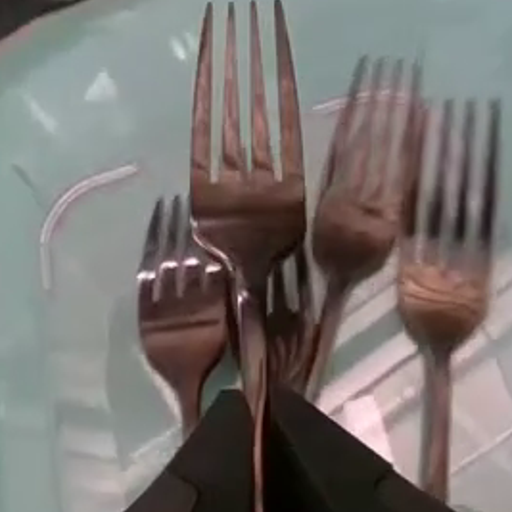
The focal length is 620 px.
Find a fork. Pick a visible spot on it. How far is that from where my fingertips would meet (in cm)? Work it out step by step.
Where the fingertips would meet: pixel (252, 416), depth ≈ 11.0 cm
Fork: pixel (443, 256), depth ≈ 18.5 cm
Forward = object depth - fingertip depth = 18.5 - 11.0 = 7.5 cm
Right of the fingertips ≈ 6.4 cm
Down from the fingertips ≈ -3.5 cm
Total distance = √(forward² + right² + down²) = √(7.5² + 6.4² + (-3.5)²) = 10.5 cm
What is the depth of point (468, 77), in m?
0.214
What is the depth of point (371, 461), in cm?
7.7
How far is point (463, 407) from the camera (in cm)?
17.4
